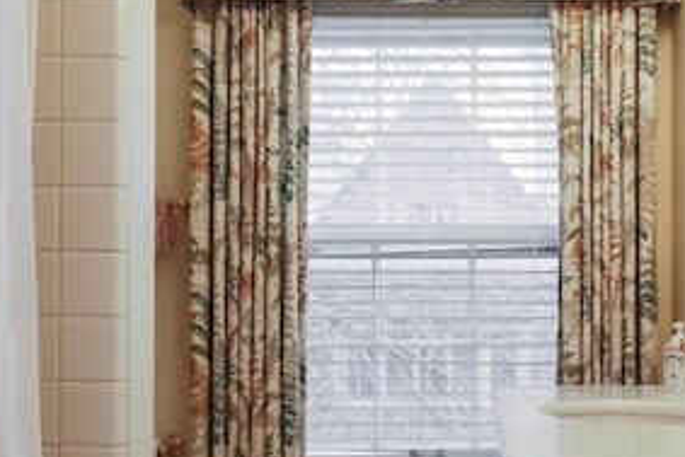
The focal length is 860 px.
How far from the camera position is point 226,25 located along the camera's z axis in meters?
2.95

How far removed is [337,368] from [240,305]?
398 millimetres

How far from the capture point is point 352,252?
3.00 meters

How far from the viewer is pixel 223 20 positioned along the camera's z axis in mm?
2955

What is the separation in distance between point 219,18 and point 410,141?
735 mm

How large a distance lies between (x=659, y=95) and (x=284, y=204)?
130cm

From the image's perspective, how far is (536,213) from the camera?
9.56ft

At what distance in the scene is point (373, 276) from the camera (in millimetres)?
2987

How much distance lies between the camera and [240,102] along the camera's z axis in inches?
115

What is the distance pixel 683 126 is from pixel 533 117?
0.51 metres

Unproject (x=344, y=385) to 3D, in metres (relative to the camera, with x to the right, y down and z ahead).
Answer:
(0.01, 0.54, 2.95)

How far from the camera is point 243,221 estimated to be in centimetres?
289

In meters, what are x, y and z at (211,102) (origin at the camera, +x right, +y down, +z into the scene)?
(-0.41, -0.40, 2.94)

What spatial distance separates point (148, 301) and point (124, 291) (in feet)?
0.42

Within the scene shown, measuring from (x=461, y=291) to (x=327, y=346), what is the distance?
49cm

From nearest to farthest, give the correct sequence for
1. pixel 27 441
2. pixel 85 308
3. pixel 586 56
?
pixel 27 441
pixel 85 308
pixel 586 56

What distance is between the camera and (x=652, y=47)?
275 cm

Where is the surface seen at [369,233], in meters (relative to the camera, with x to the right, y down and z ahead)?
(0.10, 0.02, 2.99)

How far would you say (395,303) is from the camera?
297 centimetres

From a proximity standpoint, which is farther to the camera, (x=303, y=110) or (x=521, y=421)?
(x=303, y=110)

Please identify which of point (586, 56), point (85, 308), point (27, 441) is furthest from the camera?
point (586, 56)

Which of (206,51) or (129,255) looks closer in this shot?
(129,255)

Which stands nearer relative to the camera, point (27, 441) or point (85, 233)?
point (27, 441)
